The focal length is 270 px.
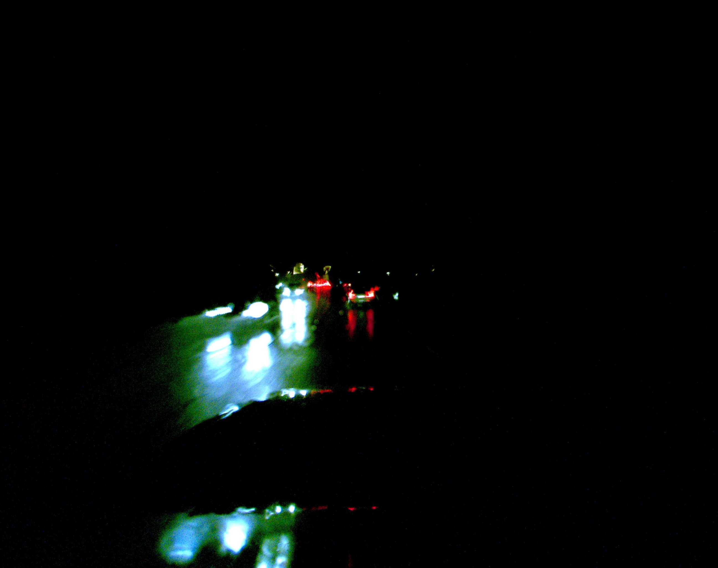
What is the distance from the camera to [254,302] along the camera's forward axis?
11.1 metres

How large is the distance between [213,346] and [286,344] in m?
1.84

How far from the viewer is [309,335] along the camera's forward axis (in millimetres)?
8518

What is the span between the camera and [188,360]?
574 cm

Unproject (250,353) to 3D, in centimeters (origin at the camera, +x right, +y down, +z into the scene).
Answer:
(-267, 165, 633)

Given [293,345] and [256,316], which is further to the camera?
[256,316]

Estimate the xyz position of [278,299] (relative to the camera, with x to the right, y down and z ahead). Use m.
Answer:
(-3.99, 0.79, 12.53)

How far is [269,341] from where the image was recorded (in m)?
7.51

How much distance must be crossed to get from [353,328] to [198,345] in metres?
11.5

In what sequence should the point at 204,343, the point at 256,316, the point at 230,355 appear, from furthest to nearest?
the point at 256,316, the point at 204,343, the point at 230,355

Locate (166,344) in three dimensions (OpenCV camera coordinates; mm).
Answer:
(-5655, 1754, 7704)

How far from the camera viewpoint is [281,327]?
982 cm

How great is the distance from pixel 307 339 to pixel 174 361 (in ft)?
10.2

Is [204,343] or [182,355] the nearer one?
[182,355]

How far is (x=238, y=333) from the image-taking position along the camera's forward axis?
35.8ft

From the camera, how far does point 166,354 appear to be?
6.33 metres

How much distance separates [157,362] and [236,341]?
514 centimetres

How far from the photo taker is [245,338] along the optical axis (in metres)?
10.8

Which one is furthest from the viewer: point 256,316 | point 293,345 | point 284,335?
point 256,316

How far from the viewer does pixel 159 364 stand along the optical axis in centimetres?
560

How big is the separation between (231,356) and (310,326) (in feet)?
15.0

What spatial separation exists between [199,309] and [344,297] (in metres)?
8.97
